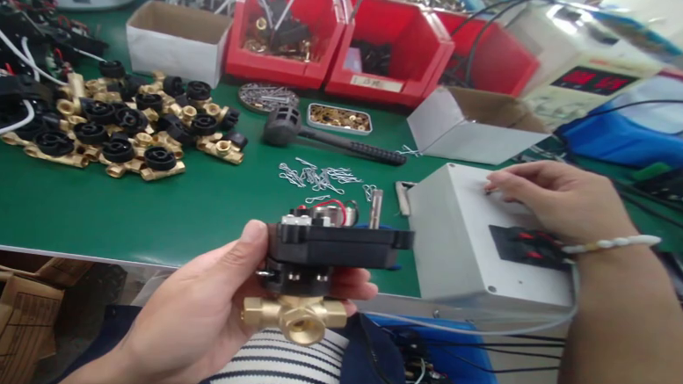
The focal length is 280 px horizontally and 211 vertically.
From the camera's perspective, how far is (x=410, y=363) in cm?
78.6

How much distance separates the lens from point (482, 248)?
307 millimetres

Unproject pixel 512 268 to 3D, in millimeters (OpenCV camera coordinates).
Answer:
(142, 95, 301)

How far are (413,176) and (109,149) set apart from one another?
407 millimetres

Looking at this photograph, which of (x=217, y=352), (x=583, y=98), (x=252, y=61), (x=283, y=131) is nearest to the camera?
(x=217, y=352)

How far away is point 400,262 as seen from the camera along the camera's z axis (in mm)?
351

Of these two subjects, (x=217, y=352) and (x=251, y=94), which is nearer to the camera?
(x=217, y=352)

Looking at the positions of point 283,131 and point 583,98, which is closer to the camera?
point 283,131

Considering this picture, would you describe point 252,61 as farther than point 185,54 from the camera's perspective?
Yes

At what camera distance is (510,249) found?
1.038 feet

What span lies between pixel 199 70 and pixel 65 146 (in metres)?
0.27

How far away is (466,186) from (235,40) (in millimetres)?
411

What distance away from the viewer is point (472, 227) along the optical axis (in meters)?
0.33

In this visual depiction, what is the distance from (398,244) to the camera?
12.2 centimetres

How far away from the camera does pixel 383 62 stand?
680 millimetres

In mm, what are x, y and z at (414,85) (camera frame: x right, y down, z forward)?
(97, -217, 565)

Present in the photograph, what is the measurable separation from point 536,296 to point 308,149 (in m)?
0.32

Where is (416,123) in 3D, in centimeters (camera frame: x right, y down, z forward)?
(10.6, -14.0, 56.6)

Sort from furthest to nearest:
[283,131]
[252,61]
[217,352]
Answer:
[252,61] → [283,131] → [217,352]

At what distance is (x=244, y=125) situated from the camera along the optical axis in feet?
1.46

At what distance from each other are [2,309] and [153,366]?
47.9cm

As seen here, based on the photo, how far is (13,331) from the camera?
253 mm

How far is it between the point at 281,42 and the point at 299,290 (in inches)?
23.05
